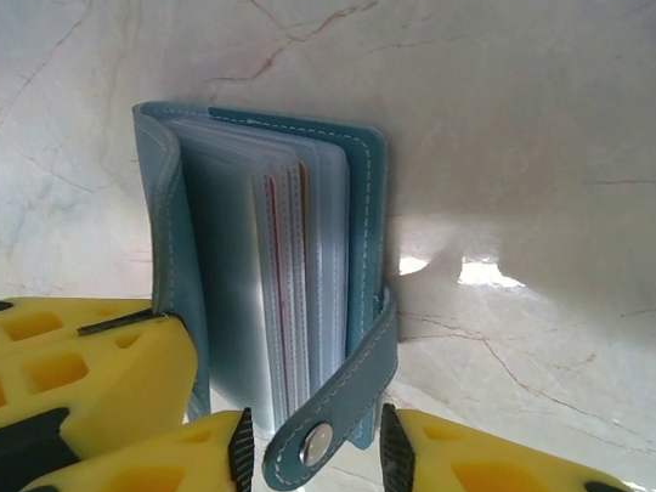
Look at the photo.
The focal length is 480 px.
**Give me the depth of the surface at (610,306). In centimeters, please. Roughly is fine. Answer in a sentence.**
It's roughly 10 centimeters from the lens.

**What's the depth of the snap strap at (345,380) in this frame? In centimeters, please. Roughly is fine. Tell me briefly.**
11 centimeters from the camera.

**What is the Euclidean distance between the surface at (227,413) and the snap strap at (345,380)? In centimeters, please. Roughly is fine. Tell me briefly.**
About 3 centimeters.

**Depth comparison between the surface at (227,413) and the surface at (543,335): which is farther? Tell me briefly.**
The surface at (543,335).

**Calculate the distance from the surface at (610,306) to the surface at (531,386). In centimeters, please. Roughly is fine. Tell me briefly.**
Approximately 3 centimeters.

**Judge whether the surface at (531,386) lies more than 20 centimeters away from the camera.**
Nope

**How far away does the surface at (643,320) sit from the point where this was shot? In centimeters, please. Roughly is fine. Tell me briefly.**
10 centimeters, roughly.

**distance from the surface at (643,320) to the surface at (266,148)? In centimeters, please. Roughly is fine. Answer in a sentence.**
They're about 9 centimeters apart.

